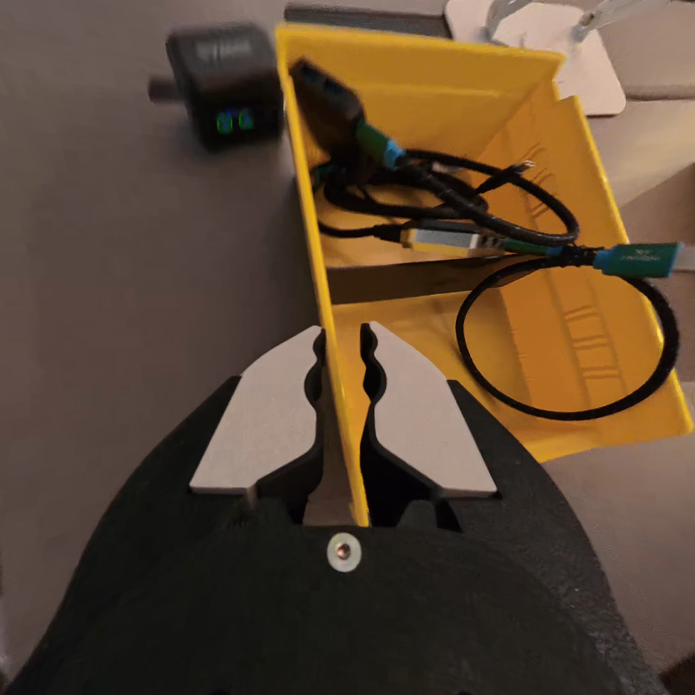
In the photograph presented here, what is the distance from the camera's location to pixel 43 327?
21.1cm

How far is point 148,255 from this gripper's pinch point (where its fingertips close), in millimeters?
193

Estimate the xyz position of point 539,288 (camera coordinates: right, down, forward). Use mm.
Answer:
(164, -51, 250)

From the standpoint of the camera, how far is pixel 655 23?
0.425m

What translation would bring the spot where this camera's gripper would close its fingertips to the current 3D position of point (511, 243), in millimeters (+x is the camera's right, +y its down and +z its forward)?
(105, -57, 41)

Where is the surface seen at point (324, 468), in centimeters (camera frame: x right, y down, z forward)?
(-1.8, 9.6, 23.2)

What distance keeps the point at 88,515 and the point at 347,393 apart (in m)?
0.196

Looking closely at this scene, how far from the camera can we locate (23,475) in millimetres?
194

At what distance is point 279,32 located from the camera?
0.172 m

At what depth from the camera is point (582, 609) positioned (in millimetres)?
47

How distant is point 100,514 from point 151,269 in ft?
0.588

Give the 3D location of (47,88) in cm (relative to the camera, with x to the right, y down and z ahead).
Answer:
(-24.6, -21.3, 24.0)

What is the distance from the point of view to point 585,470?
0.273 metres

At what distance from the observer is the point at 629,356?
0.199 meters

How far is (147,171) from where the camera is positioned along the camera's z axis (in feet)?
0.802

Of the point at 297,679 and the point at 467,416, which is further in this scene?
the point at 467,416

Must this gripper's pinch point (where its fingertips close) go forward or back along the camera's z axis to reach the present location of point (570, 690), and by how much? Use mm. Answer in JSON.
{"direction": "back", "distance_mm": 107}

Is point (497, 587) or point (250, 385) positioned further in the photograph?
point (250, 385)

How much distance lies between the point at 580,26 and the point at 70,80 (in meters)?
0.566

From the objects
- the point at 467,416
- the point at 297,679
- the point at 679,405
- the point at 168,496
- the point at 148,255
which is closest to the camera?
the point at 297,679

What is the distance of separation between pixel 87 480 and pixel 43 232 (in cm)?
18.8

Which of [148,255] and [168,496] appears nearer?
[168,496]

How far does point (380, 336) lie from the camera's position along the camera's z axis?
0.116m

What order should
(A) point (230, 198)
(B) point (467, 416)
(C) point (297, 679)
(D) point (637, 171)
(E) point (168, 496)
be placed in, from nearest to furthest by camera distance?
(C) point (297, 679) → (E) point (168, 496) → (B) point (467, 416) → (A) point (230, 198) → (D) point (637, 171)

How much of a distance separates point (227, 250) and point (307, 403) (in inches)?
8.26

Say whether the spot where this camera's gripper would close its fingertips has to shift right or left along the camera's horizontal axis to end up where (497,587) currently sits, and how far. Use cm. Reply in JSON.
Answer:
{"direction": "right", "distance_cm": 2.5}

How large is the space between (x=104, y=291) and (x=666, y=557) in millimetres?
541
